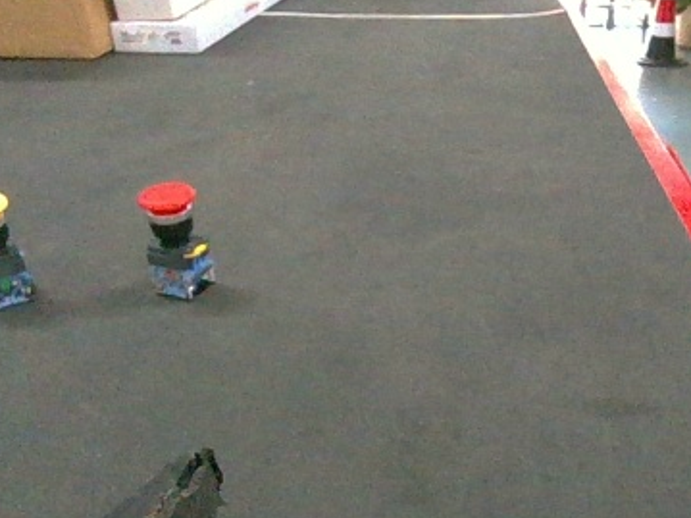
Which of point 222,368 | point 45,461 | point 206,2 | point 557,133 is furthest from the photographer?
point 206,2

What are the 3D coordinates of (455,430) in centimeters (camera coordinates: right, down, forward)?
(6.2, 9.7, 42.9)

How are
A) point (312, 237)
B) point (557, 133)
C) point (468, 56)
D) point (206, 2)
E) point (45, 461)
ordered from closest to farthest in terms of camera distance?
point (45, 461)
point (312, 237)
point (557, 133)
point (468, 56)
point (206, 2)

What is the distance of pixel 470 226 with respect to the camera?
0.671m

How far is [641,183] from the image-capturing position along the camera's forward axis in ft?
2.427

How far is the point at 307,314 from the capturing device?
1.807 ft

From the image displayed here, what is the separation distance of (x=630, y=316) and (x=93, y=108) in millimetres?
752

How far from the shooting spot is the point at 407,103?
998 millimetres

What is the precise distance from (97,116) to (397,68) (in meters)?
0.416

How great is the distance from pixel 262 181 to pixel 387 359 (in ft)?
1.114

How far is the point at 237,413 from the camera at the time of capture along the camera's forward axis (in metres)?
0.459

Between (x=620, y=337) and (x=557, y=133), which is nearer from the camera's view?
(x=620, y=337)

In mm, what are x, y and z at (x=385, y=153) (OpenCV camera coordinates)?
(46, -114, 847)

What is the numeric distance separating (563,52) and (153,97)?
61.1 centimetres

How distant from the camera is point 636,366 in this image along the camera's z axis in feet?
1.541

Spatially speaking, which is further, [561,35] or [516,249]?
[561,35]

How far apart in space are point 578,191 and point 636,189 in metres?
0.057

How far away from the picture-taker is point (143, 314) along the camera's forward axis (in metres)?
0.564

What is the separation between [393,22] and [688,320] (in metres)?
1.053

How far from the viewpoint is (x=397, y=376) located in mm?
479

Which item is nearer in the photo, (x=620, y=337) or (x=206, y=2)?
(x=620, y=337)

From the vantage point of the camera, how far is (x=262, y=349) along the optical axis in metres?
0.516

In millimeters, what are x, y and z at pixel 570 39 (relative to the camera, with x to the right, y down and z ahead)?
(376, -367, 1267)
